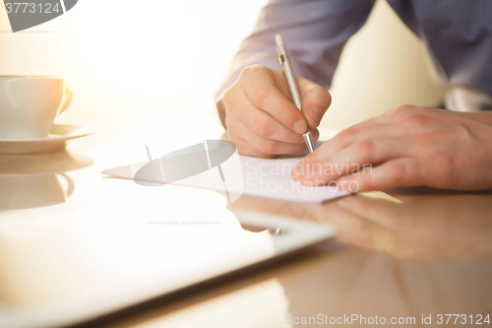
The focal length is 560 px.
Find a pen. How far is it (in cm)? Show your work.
Location: (292, 84)
Endpoints: (276, 34), (312, 152)
Apparent size = sqrt((312 - 276)**2 + (152 - 34)**2) = 123 px
Actual size ~ 14.6 cm
Distance from the camera = focal length * actual size / apparent size = 560 * 14.6 / 123 = 66.5 cm
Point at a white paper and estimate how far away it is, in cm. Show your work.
Location: (248, 179)
Endpoints: (102, 171), (348, 193)
Apparent size = sqrt((348 - 102)**2 + (193 - 171)**2) = 247 px
Actual size ~ 24.0 cm
Distance from the camera = focal length * actual size / apparent size = 560 * 24.0 / 247 = 54.4 cm
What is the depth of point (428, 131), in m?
0.54
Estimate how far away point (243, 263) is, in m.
0.39
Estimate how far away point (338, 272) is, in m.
0.38
